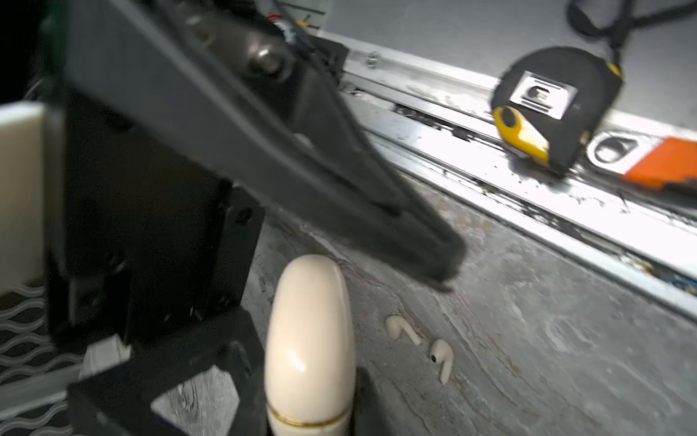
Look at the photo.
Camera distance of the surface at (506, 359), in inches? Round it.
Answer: Roughly 10 in.
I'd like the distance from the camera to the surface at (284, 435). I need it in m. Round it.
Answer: Estimated at 0.07 m.
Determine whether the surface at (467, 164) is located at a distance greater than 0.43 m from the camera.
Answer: No
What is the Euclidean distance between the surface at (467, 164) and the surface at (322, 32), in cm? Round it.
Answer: The distance is about 21 cm.
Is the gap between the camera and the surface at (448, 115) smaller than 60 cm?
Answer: Yes
